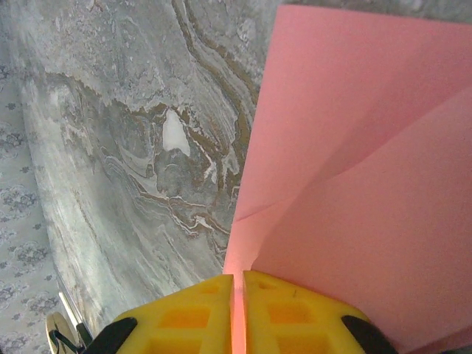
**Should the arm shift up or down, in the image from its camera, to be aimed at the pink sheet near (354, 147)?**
up

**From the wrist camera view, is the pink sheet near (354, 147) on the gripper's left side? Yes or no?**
no

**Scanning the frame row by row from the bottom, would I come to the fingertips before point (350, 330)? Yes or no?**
no

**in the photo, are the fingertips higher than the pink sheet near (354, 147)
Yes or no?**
no

